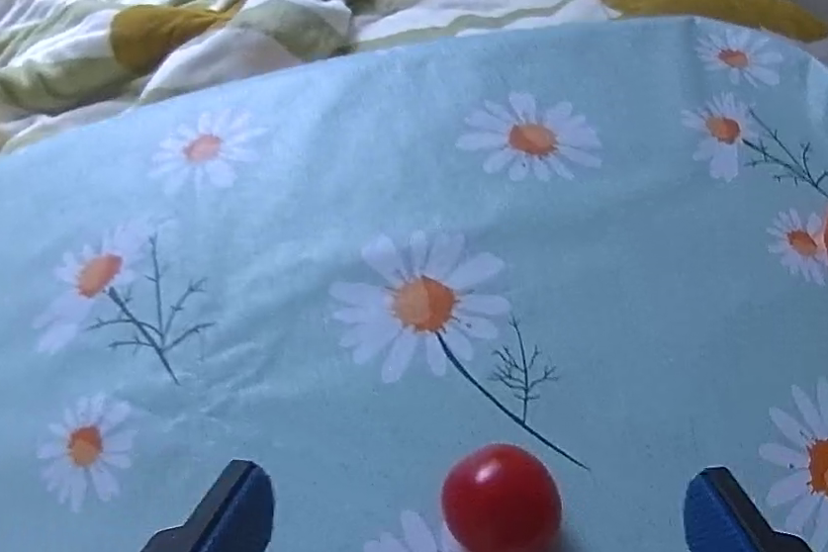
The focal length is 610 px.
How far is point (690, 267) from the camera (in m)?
0.224
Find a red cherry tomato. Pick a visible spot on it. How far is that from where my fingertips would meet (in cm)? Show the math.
Where the fingertips would meet: pixel (480, 467), depth ≈ 13.1 cm
Red cherry tomato: pixel (499, 496), depth ≈ 14.8 cm
Forward = object depth − fingertip depth = 14.8 − 13.1 = 1.7 cm
Right of the fingertips ≈ 0.5 cm
Down from the fingertips ≈ 1.2 cm
Straight-line distance = √(forward² + right² + down²) = √(1.7² + 0.5² + 1.2²) = 2.1 cm
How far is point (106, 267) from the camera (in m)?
0.209
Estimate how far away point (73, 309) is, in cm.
19.7
